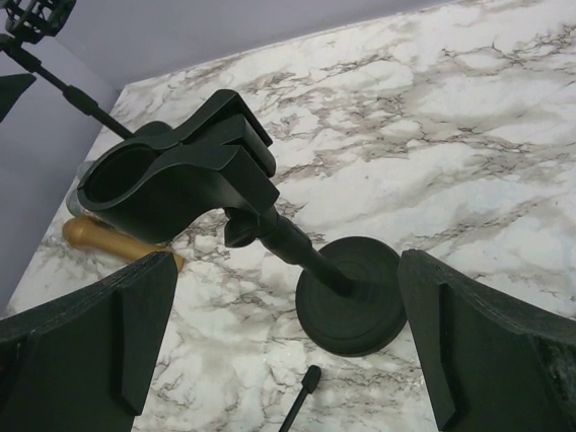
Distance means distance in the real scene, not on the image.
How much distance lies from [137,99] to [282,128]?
0.39 m

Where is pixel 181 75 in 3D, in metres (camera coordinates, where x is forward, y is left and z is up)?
(0.731, 0.196, 0.258)

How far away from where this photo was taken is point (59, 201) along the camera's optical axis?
2.531 ft

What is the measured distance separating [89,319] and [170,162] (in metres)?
0.10

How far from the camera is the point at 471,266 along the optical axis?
0.33 metres

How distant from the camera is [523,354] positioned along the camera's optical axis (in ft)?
0.22

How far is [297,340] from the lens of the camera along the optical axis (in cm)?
37.5

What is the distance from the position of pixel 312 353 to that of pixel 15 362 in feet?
1.04

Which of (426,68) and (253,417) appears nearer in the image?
(253,417)

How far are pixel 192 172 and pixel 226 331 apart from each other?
27.5 cm

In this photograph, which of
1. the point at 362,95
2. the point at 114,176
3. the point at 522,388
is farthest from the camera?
the point at 362,95

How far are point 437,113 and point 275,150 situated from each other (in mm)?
202

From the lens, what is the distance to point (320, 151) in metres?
0.47

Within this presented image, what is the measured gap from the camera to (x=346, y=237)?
0.39 meters

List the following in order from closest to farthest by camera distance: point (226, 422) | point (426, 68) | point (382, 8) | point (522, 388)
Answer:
point (522, 388)
point (226, 422)
point (426, 68)
point (382, 8)

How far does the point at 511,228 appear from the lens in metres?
0.32

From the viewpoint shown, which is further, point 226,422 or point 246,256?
point 246,256

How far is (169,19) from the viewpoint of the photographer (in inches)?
25.76

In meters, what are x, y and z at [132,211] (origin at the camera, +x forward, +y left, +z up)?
(0.196, 0.076, 0.002)

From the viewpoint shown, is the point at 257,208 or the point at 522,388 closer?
the point at 522,388

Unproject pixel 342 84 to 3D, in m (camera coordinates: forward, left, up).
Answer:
(0.507, -0.070, 0.169)

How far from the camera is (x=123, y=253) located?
20.56 inches

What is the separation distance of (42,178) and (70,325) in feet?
2.57
